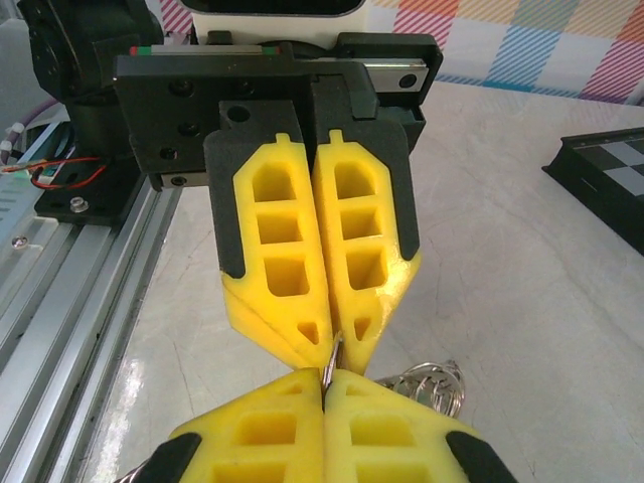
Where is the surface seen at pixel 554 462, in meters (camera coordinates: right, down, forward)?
(0.145, 0.134, 0.238)

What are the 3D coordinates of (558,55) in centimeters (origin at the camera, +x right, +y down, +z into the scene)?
(39.0, -30.2, 63.3)

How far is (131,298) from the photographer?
0.285 m

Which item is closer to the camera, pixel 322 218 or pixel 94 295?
pixel 322 218

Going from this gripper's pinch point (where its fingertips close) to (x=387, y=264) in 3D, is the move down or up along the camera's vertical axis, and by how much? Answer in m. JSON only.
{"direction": "up", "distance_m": 0.029}

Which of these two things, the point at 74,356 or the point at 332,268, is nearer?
the point at 332,268

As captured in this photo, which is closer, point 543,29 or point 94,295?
point 94,295

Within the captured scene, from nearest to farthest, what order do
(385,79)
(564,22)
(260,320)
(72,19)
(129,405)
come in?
(260,320) < (385,79) < (129,405) < (72,19) < (564,22)

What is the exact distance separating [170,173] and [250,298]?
6.4 cm

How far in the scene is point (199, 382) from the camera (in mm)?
246

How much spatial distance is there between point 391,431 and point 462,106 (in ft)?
1.847

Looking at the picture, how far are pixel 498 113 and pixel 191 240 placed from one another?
459 millimetres

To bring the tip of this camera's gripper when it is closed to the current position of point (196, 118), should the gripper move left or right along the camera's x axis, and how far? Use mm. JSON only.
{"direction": "left", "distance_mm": 37}

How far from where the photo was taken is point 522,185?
43.5 cm

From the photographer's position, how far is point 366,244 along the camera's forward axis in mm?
104

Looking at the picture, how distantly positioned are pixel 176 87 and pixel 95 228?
0.843 feet

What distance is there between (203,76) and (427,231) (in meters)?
0.293

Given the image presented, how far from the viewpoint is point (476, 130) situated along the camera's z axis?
510 mm

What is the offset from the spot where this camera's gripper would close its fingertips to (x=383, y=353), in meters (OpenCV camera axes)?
(0.045, 0.042, 0.182)

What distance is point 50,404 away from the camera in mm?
227

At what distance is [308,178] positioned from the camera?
10.4 centimetres

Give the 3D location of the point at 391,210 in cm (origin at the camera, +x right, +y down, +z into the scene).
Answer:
(2.0, -0.9, 10.7)

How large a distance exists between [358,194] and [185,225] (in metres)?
0.252

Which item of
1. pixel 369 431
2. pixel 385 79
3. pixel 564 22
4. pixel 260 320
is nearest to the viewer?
pixel 369 431

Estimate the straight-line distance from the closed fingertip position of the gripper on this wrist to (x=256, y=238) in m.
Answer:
0.040

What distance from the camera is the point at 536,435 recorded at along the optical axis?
0.814ft

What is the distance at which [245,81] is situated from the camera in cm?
11.0
